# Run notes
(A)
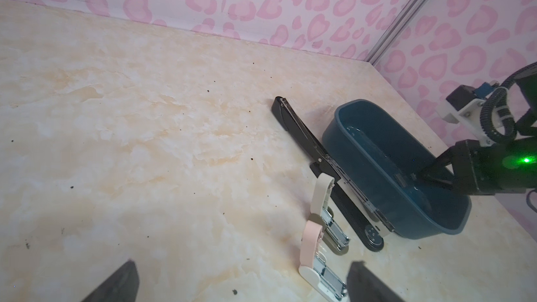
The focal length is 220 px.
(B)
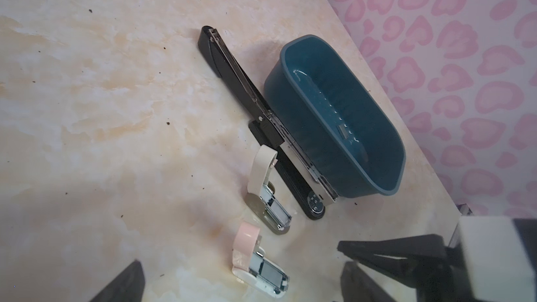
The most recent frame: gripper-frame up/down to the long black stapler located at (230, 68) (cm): up by 4.6
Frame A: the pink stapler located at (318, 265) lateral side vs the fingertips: right
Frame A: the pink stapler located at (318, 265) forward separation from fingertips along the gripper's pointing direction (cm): 11.3
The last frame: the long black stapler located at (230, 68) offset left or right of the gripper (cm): left by 1.0
